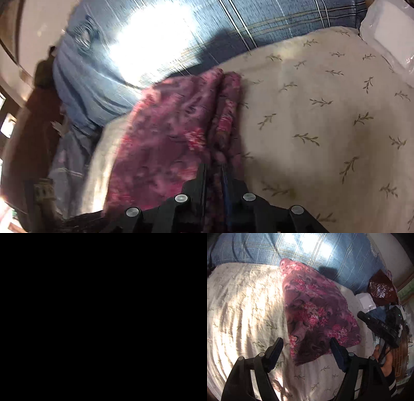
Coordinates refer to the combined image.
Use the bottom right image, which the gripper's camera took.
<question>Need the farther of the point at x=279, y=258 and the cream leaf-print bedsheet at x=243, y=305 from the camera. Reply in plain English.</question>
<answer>The point at x=279, y=258 sits farther back.</answer>
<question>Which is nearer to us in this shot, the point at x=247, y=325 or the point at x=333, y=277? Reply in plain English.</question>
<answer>It looks like the point at x=247, y=325 is nearer.</answer>
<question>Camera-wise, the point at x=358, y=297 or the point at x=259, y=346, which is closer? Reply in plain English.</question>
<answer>Going with the point at x=259, y=346.</answer>
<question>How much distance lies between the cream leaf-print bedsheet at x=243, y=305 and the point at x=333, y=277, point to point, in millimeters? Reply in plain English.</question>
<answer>Around 411 mm.</answer>
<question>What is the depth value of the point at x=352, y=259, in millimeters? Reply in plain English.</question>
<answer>The depth is 276 mm.</answer>
